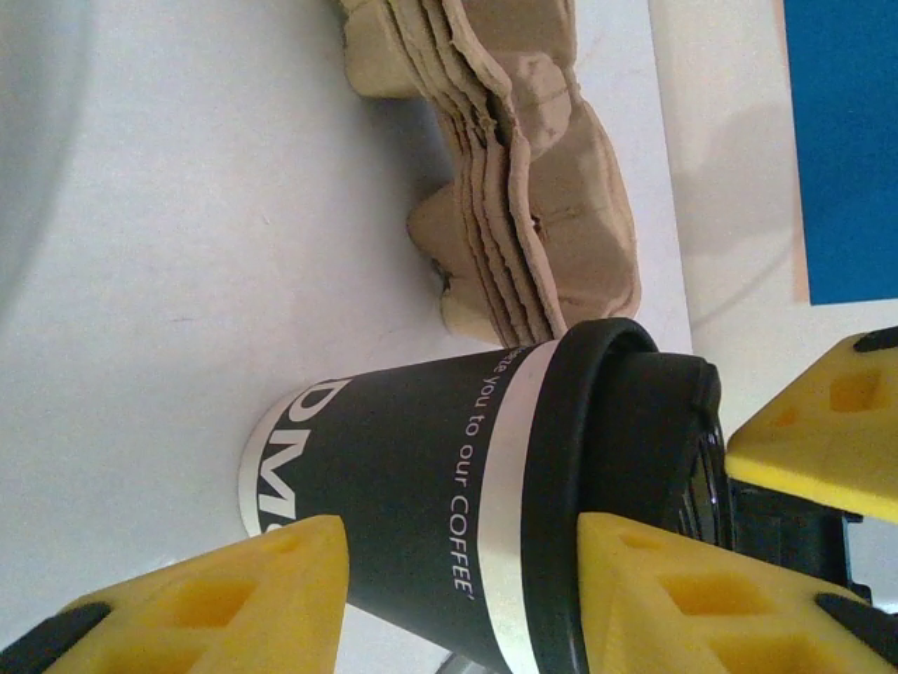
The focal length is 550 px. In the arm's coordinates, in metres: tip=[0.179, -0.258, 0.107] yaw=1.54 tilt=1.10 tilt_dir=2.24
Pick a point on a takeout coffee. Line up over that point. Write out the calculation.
Takeout coffee: pixel (406, 492)
Going straight down, the gripper lands at: (166, 502)
Error right in the picture ≈ 0.013 m
Error up in the picture ≈ 0.006 m
Picture right, in the arm's axes = (cos(yaw), sin(yaw)) = (cos(1.54), sin(1.54)) = (0.031, 1.000)
Picture up, in the arm's axes = (-sin(yaw), cos(yaw)) = (-1.000, 0.031)
Move = error right × picture right + error up × picture up = 0.013 × (0.031, 1.000) + 0.006 × (-1.000, 0.031) = (-0.006, 0.013) m
Goal = tip + move = (0.179, -0.258) + (-0.006, 0.013) = (0.173, -0.245) m
Distance to move = √((-0.006)² + 0.013²) = 0.014 m
Lined up already (within 0.02 m)? 0.014 < 0.02, so yes
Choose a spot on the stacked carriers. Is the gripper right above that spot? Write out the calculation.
Stacked carriers: pixel (542, 195)
Going straight down, the gripper lands at: (166, 502)
Error right in the picture ≈ 0.150 m
Error up in the picture ≈ 0.129 m
Picture right, in the arm's axes = (cos(yaw), sin(yaw)) = (cos(1.54), sin(1.54)) = (0.031, 1.000)
Picture up, in the arm's axes = (-sin(yaw), cos(yaw)) = (-1.000, 0.031)
Move = error right × picture right + error up × picture up = 0.150 × (0.031, 1.000) + 0.129 × (-1.000, 0.031) = (-0.124, 0.154) m
Goal = tip + move = (0.179, -0.258) + (-0.124, 0.154) = (0.055, -0.104) m
Distance to move = √((-0.124)² + 0.154²) = 0.198 m
Lined up (within 0.02 m)? 0.198 ≥ 0.02, so no
